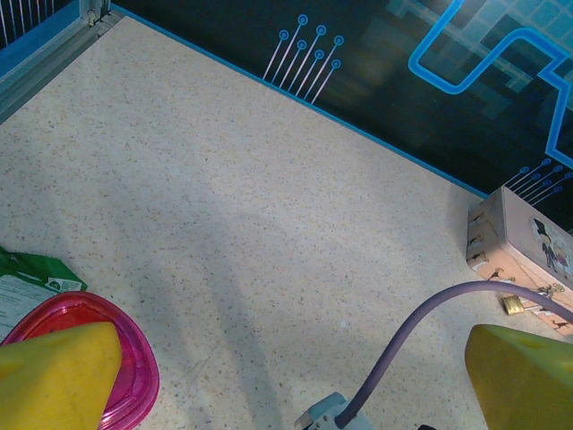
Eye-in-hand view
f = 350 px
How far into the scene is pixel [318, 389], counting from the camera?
14.9in
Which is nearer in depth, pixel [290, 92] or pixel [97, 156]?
Pixel [97, 156]
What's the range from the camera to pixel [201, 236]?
16.6in
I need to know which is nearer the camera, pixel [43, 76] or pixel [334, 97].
Pixel [43, 76]
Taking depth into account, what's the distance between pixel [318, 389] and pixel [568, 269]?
20.8in
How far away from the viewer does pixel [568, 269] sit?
24.1in
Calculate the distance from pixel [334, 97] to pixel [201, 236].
17.4in
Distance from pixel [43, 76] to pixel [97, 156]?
5.8in
